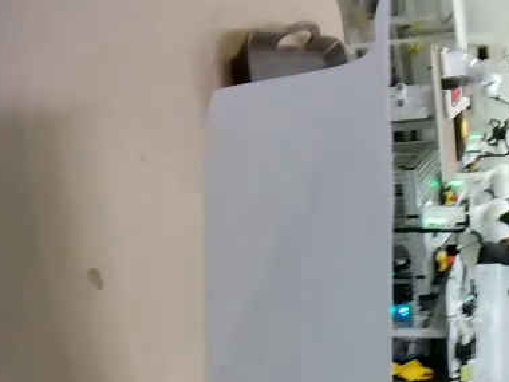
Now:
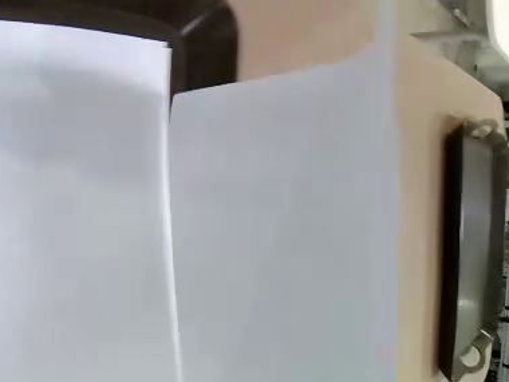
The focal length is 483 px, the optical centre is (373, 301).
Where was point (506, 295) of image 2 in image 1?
[405, 204]
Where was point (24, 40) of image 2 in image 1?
out of view
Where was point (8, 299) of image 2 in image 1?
out of view
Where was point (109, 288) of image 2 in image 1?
out of view
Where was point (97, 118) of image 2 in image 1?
out of view
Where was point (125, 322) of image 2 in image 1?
out of view
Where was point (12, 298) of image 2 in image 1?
out of view
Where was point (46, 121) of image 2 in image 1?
out of view
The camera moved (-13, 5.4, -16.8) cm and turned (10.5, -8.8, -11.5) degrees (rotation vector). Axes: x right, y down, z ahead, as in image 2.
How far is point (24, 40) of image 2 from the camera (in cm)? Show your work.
Match in image 1: out of view, so can't triangulate
Depth ≈ 15.1 cm
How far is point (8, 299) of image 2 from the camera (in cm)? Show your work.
Match in image 1: out of view, so can't triangulate
Depth ≈ 17.1 cm
